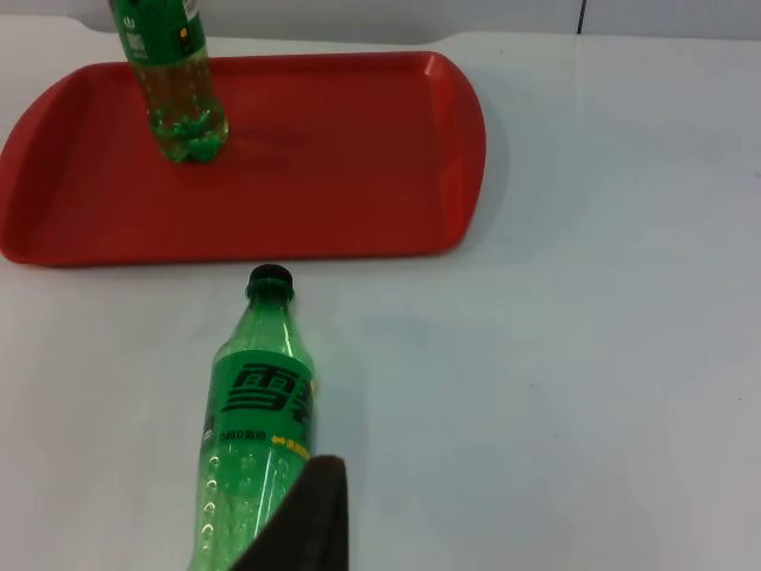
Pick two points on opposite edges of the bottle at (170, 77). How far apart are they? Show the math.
Actual span ≈ 5.4 cm
Edge pixels: (140, 85), (209, 67)
Apparent span = √((209 - 140)² + (85 - 67)²) = 71 px
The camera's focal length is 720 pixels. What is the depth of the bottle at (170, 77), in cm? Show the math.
Distance from the camera = focal length × actual span / apparent span = 720 × 5.4 / 71 = 54.8 cm
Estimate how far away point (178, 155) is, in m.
0.60
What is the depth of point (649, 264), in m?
0.52
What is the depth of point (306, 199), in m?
0.58
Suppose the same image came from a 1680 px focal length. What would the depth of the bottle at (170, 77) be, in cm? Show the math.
Distance from the camera = focal length × actual span / apparent span = 1680 × 5.4 / 71 = 127.8 cm
